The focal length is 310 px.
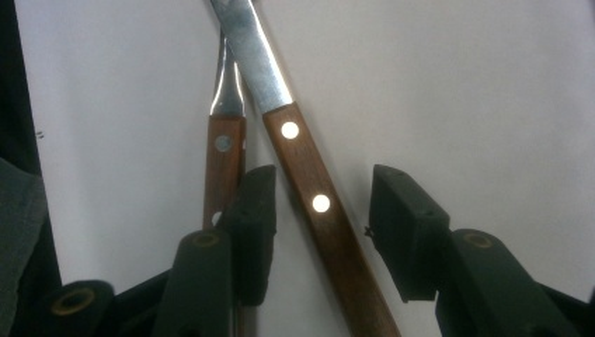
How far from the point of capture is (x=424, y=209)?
0.072 metres

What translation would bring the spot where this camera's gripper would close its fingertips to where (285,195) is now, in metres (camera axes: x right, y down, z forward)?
(-0.013, 0.004, 0.005)

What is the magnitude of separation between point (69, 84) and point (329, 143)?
0.347ft

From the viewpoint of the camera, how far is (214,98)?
0.119m

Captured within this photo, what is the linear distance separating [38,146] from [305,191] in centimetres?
10.8

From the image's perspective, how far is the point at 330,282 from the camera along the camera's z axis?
0.107 metres

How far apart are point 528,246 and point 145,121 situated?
0.512 ft

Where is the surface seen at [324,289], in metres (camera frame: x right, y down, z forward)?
(0.011, 0.046, 0.116)

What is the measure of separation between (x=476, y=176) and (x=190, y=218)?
11.2cm

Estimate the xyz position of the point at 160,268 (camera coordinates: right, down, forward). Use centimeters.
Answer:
(-5.3, 3.9, 11.7)

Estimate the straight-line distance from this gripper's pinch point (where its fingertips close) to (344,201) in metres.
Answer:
0.012

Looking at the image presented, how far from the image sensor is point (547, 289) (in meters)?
0.061

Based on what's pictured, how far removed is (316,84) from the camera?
0.391 feet

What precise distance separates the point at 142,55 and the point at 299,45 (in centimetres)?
6.2

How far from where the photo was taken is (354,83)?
0.119 m

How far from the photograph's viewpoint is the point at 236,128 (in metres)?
0.109

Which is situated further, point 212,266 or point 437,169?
point 437,169

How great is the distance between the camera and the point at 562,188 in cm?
11.7

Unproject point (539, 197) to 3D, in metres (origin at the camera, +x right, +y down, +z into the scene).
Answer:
(0.094, 0.011, 0.117)

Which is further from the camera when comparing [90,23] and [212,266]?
[90,23]

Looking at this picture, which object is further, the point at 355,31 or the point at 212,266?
the point at 355,31

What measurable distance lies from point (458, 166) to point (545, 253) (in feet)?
0.154

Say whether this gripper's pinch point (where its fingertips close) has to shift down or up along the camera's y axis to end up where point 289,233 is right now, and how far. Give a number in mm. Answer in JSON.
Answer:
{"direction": "down", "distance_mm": 18}

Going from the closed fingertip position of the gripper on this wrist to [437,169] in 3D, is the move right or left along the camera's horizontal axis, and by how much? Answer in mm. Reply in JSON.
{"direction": "right", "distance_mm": 45}

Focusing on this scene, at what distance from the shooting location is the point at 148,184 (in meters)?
0.119
